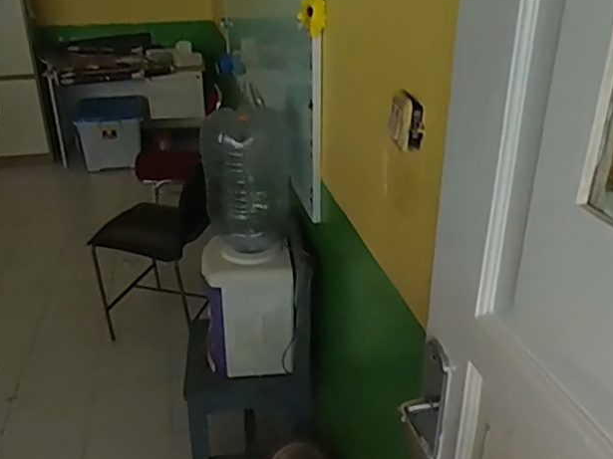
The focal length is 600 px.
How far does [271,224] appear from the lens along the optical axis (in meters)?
1.68

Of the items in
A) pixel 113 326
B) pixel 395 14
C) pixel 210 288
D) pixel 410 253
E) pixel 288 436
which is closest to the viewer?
pixel 410 253

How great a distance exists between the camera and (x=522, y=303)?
522 mm

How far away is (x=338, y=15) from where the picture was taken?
55.48 inches

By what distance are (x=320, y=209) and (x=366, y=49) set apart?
1.381 ft

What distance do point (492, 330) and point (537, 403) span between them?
0.251ft

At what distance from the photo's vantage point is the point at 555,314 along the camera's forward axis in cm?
50.2

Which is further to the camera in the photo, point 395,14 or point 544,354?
point 395,14

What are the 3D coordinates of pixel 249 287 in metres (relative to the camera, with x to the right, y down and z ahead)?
(-0.162, 0.165, 1.701)

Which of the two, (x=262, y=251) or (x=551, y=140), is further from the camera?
(x=262, y=251)

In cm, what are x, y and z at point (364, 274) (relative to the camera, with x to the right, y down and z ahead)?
(16.3, 12.7, 169.8)

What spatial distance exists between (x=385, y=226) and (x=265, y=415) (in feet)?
3.24

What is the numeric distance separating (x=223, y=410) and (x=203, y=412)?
0.06 meters

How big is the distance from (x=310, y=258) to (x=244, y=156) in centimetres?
33.0

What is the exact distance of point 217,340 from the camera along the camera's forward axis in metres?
1.76

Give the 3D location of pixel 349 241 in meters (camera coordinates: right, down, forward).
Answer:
(0.116, 0.033, 1.632)

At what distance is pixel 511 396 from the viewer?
0.56 meters

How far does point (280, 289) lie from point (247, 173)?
35.0cm

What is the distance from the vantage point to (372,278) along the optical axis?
1703 millimetres

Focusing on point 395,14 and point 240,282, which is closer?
point 395,14

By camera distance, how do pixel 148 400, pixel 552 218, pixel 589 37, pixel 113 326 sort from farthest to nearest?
pixel 113 326
pixel 148 400
pixel 552 218
pixel 589 37

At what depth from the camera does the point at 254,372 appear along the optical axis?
180.2 centimetres

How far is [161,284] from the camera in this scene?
2818mm
